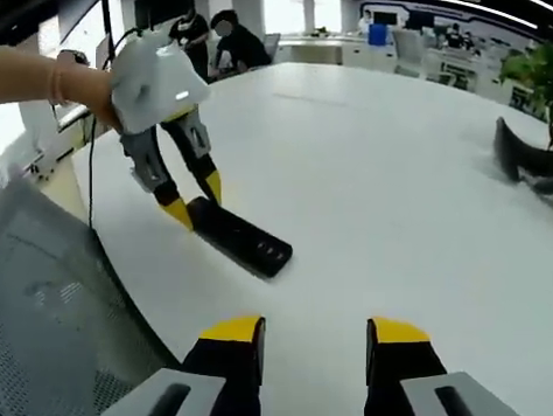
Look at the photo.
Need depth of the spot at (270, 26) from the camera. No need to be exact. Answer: About 390 centimeters
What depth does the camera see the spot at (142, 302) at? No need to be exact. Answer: About 21 centimeters
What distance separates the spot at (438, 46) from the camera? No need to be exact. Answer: About 310 centimeters
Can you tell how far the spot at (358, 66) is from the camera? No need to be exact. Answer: About 234 centimeters
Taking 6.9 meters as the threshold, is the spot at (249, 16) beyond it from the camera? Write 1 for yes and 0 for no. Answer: 0
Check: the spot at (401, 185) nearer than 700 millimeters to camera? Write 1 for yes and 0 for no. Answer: 1
